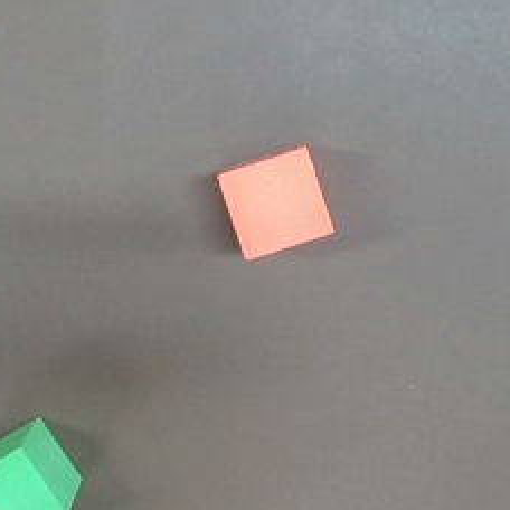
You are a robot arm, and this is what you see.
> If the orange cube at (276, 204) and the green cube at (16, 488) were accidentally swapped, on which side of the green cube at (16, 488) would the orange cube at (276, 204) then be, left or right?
left
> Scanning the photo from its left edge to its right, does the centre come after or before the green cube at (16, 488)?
after
